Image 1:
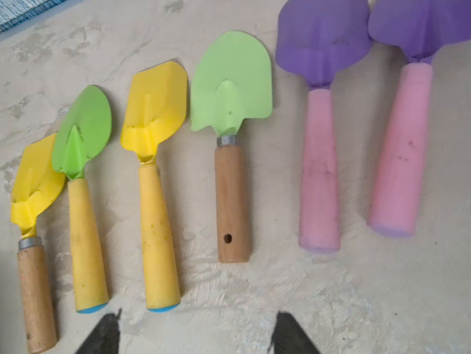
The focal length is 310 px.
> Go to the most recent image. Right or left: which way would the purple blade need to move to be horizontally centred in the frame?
left
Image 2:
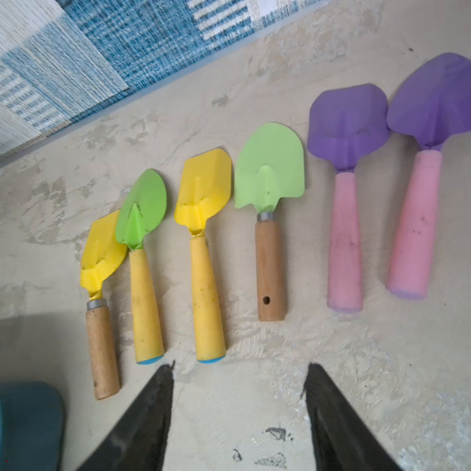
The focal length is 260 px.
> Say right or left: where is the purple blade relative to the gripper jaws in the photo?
right
